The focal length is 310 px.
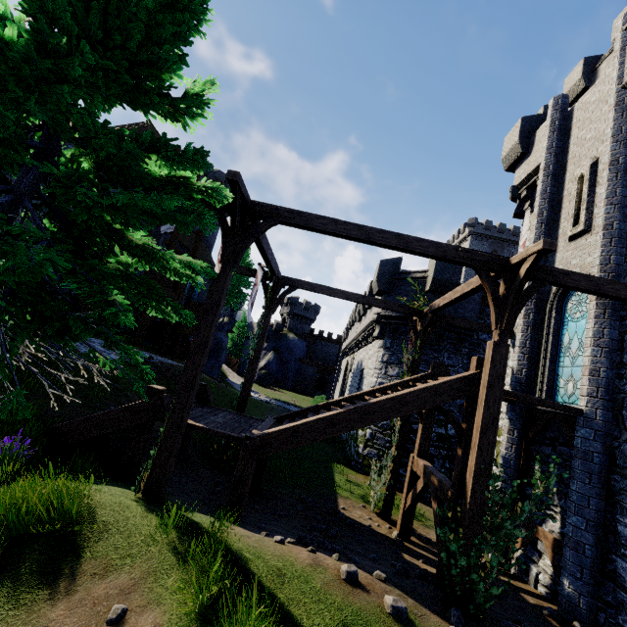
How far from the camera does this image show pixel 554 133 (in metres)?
12.1

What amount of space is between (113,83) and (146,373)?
3853 mm

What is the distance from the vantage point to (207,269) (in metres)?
5.07

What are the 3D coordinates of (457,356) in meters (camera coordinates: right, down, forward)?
(7.19, 2.14, 15.71)

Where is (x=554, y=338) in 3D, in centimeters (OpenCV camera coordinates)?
(770, 80, 1003)

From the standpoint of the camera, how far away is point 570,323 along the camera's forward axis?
9.69m

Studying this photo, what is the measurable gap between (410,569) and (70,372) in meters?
11.9

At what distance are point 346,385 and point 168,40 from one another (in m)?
30.0

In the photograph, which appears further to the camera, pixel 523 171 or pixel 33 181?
pixel 523 171

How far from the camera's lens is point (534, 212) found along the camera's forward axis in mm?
11820

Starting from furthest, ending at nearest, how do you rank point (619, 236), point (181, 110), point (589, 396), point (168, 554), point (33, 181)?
point (619, 236) > point (589, 396) > point (181, 110) > point (168, 554) > point (33, 181)

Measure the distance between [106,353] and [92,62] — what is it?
14.0 metres

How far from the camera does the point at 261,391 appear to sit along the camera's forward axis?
42.4m

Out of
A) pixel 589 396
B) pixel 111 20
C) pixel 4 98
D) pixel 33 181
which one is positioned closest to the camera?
pixel 4 98

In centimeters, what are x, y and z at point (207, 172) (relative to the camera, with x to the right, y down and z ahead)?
(-1497, -1980, 4416)

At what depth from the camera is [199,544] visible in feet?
16.1

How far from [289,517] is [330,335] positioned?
57301 millimetres

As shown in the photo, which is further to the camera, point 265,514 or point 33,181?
point 265,514

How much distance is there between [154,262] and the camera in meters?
4.66

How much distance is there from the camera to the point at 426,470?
9.04m

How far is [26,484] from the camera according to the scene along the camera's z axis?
486 centimetres

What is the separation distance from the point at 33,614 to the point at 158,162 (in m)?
5.68

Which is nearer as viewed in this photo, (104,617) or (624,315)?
(104,617)
